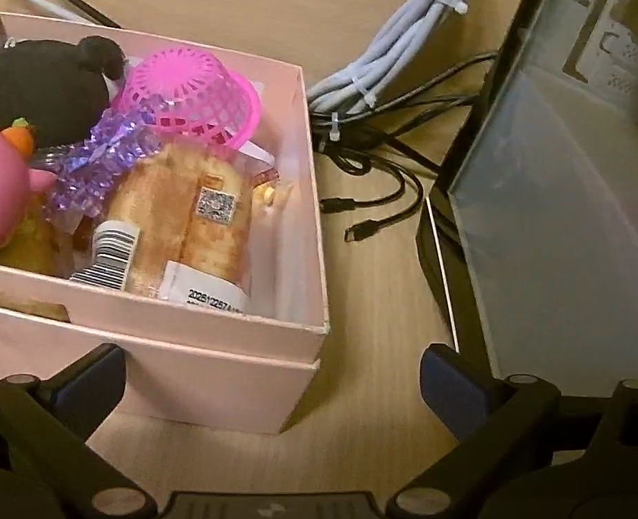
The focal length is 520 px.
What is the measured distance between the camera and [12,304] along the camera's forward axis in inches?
5.40

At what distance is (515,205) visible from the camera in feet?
0.723

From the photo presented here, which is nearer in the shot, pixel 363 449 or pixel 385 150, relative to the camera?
pixel 363 449

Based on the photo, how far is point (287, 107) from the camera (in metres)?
0.283

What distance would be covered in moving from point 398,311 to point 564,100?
0.135 metres

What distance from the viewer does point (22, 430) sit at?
0.068 m

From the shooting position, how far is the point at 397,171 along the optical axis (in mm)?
351

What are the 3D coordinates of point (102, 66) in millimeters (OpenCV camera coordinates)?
(-106, -96, 228)

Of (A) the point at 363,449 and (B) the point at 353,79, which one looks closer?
(A) the point at 363,449

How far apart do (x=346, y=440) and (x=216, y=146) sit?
5.37 inches

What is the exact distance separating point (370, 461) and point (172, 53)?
206 mm

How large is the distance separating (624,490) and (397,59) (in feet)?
0.911

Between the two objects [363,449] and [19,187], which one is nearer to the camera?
[19,187]

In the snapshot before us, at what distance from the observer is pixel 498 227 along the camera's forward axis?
230 mm

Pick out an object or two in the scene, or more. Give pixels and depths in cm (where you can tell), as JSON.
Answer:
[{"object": "black plush", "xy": [30, 92], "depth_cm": 20.6}, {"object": "open pink box", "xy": [44, 332], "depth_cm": 14.2}, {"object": "pink mesh basket", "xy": [189, 92]}]

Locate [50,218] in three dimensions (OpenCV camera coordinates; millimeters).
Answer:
(-105, -15, 184)

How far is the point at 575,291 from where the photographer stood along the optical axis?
168 millimetres

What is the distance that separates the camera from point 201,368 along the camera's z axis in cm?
15.9
